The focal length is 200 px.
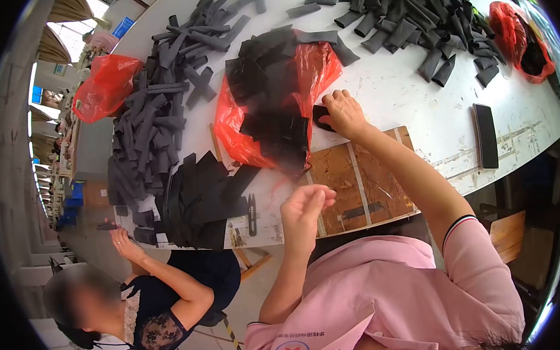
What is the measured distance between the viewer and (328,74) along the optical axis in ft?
1.28

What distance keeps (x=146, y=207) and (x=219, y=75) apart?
55.5 centimetres

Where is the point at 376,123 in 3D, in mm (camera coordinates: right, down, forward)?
(209, -110, 377)

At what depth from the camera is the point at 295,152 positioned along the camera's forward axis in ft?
1.31

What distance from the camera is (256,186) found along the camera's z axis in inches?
18.02

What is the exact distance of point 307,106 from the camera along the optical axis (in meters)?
0.37

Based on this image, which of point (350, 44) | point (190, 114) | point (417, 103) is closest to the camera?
point (417, 103)

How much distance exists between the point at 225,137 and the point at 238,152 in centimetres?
5.0

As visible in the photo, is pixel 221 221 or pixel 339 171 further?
pixel 221 221

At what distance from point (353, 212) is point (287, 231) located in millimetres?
171

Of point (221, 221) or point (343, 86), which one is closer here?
point (343, 86)

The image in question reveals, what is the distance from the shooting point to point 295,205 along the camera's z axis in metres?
0.28

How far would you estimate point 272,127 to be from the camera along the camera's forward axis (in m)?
0.42

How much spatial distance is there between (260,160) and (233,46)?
1.336 ft

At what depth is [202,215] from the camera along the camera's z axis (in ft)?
1.54

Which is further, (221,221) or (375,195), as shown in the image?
(221,221)

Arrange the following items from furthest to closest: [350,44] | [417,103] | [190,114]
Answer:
[190,114], [350,44], [417,103]

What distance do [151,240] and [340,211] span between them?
2.123 feet

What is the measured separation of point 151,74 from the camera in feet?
1.72

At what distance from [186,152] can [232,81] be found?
25.2 centimetres

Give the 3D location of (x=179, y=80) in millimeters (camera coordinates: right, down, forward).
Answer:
(-363, -332, 573)

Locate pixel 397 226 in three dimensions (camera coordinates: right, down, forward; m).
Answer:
(0.273, 0.123, 0.390)

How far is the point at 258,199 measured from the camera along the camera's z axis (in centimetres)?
45.6
